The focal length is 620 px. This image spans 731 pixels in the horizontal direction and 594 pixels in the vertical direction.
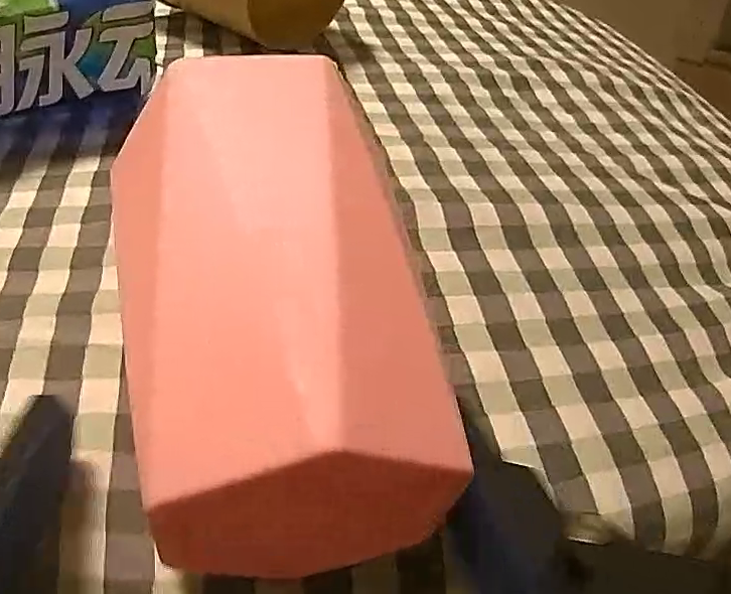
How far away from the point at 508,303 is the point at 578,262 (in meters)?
0.035

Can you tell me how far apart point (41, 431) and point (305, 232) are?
57mm

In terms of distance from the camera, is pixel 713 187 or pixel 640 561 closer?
pixel 640 561

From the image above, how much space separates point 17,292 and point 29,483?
0.080 meters

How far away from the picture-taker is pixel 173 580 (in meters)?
0.102

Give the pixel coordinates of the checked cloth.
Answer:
(572,182)

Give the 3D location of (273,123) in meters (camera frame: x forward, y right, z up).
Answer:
(0.111, -0.017, 0.032)

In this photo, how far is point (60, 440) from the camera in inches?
3.96

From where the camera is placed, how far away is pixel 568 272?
0.603 feet

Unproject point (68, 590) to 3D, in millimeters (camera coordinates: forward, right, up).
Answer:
(96, -52, -56)

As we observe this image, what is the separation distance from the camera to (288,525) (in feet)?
0.271

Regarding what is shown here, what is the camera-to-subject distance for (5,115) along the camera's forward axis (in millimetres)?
185

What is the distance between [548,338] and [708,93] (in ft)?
5.030

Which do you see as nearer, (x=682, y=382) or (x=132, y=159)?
(x=132, y=159)

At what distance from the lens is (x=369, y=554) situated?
3.76 inches

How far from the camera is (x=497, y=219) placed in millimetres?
197

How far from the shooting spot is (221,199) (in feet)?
0.318

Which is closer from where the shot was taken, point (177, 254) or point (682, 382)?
point (177, 254)
